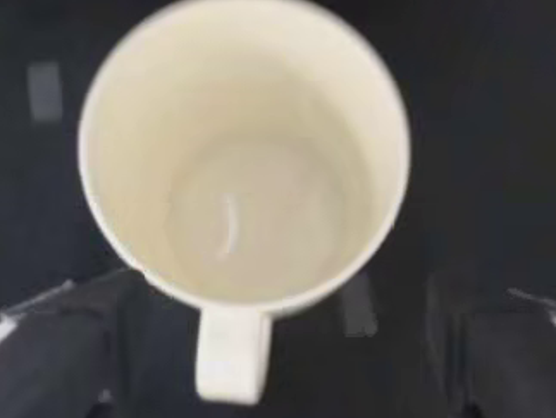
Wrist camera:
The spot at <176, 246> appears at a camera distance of 13.4 inches.
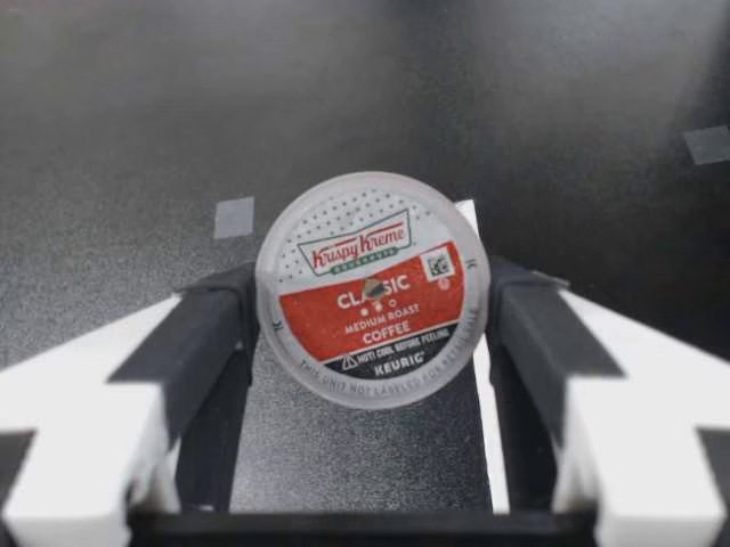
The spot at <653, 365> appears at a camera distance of 2.9 inches.
